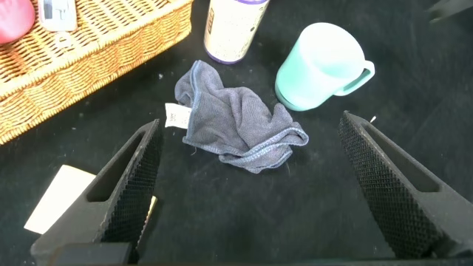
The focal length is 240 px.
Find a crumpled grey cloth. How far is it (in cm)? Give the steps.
Position in the image: (236, 126)
Edges: (218, 156), (253, 91)
Apparent size = √((253 − 218)² + (156 − 91)²) = 74 px
Real size ≈ 8.5 cm
Distance = focal length × real size ÷ apparent size = 240 × 8.5 ÷ 74 = 27.6 cm
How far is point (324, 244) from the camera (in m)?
0.27
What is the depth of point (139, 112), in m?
0.28
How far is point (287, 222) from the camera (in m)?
0.27
